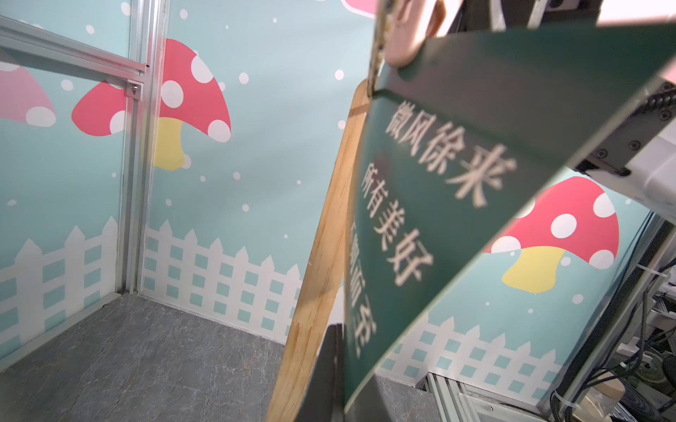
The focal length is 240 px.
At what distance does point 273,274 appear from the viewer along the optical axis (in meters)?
0.53

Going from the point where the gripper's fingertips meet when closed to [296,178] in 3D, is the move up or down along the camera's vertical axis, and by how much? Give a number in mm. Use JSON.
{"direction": "up", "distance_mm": 101}

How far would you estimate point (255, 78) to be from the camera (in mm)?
439

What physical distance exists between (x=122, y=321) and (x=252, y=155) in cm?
39.0

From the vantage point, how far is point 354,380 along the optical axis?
0.211 ft

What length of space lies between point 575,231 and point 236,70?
0.71 metres

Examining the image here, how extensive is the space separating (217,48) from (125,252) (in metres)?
0.45

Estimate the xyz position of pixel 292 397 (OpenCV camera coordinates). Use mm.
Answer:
(-43, 158, 206)

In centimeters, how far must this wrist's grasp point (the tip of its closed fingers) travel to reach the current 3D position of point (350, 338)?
2.7

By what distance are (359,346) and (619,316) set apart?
0.71 metres

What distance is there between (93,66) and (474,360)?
2.910 feet

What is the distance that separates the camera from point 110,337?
0.42 meters

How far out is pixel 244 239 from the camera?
1.701ft

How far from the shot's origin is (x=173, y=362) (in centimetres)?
41.5

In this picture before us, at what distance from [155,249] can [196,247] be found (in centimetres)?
10.0

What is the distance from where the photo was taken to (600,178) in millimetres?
200

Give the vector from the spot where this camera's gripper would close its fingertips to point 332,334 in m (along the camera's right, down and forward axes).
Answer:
(-0.003, -0.008, -0.013)

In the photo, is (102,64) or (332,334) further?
(102,64)

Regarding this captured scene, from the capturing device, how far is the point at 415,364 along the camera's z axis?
564mm

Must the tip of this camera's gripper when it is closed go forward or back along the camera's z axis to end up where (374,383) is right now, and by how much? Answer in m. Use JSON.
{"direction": "back", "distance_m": 0.027}

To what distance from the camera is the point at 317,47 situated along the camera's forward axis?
0.42 m

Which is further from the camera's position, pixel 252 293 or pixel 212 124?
pixel 252 293

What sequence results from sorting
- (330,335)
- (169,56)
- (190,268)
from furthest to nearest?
(190,268), (169,56), (330,335)

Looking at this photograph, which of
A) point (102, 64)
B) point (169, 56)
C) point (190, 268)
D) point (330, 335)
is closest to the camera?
point (330, 335)

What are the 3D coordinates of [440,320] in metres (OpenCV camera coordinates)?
(0.222, 0.244, 0.530)

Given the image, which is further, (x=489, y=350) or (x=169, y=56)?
(x=489, y=350)

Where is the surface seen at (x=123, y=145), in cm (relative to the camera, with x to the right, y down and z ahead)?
(-42.1, -10.8, 45.4)
